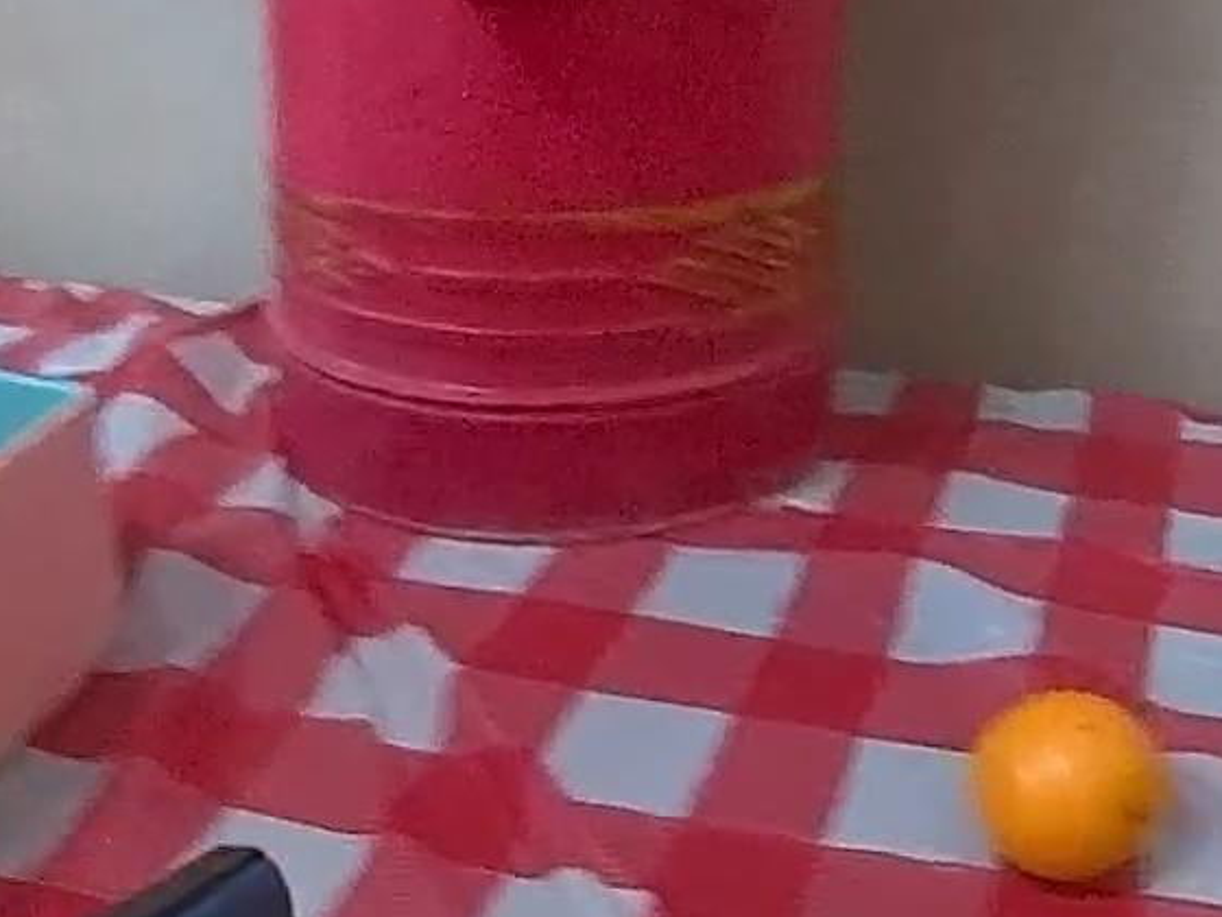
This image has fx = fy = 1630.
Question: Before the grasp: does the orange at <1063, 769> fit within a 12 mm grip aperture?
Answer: No

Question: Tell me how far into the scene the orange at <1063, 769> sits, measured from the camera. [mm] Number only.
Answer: 255

